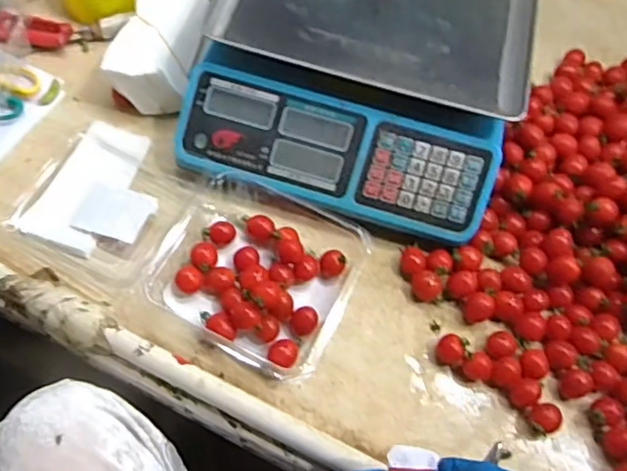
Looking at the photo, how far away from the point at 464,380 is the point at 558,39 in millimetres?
515

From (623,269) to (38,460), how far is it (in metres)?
0.587

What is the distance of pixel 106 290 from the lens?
1.873 feet

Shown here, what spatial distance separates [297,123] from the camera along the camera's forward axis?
617mm

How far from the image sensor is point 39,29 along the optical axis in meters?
0.685

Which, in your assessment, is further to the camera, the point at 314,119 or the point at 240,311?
the point at 314,119

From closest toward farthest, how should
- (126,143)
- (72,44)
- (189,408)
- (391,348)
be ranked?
(189,408) → (391,348) → (126,143) → (72,44)

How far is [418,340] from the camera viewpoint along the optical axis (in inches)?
23.53

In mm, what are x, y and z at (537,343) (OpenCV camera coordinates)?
(226, 112, 616)

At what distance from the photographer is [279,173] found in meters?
0.622

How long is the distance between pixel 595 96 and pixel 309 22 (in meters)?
0.360

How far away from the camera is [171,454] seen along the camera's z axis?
56.6 centimetres

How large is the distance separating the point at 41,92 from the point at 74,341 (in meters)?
0.320

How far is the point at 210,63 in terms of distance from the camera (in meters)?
0.621

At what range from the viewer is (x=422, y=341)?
1.960 feet

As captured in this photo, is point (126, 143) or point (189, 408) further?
point (126, 143)

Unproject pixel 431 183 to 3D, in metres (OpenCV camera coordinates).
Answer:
(0.119, -0.051, 0.620)

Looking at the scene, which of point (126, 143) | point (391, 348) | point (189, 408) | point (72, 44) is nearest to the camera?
point (189, 408)

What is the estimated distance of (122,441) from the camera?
0.477 m

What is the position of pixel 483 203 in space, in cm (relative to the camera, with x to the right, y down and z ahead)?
(17.2, -3.1, 62.2)

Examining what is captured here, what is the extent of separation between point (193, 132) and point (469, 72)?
0.975 feet

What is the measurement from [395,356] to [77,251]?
0.342 metres
